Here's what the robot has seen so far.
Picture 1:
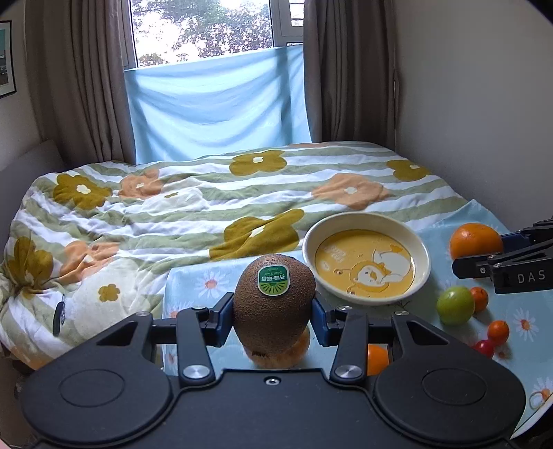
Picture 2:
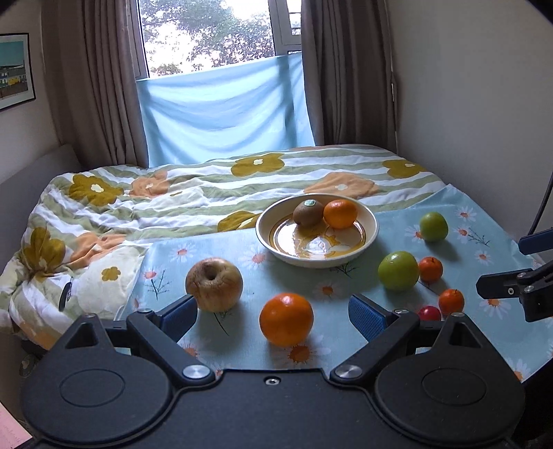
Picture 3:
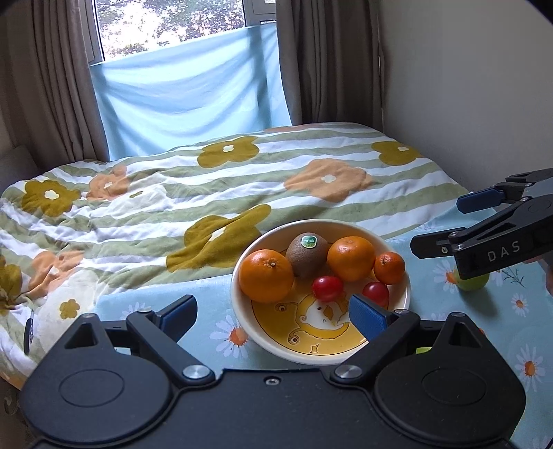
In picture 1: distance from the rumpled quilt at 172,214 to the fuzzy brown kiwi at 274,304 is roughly 870 millimeters
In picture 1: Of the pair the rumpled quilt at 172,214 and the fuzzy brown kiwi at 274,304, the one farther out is the rumpled quilt.
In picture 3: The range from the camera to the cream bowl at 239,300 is 267 millimeters.
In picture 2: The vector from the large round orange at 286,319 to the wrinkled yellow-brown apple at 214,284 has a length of 96 millimeters.
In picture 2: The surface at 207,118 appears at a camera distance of 1515 millimeters.
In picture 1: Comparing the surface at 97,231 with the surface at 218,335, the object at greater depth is the surface at 97,231.
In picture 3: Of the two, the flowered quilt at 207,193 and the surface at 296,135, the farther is the surface at 296,135.
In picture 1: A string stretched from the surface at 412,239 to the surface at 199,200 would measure 786 millimeters.
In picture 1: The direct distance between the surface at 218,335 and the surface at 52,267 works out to 916 millimeters.
